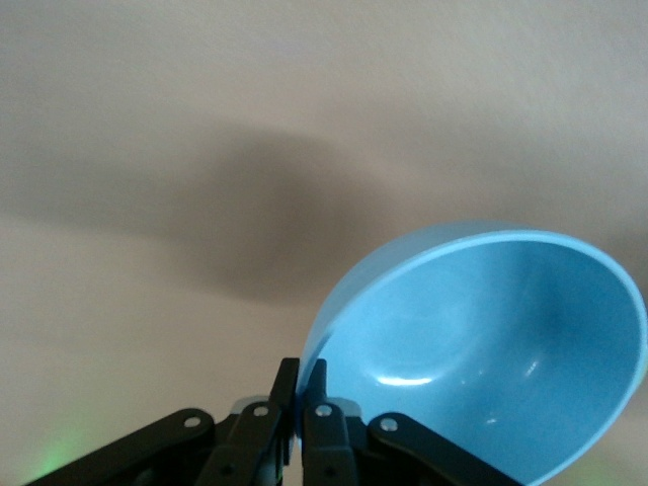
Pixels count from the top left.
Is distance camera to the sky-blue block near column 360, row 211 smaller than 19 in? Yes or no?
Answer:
The camera can't see the sky-blue block from here.
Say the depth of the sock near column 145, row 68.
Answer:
I don't see the sock anywhere in the frame.
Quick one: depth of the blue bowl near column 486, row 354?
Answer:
7.7 in
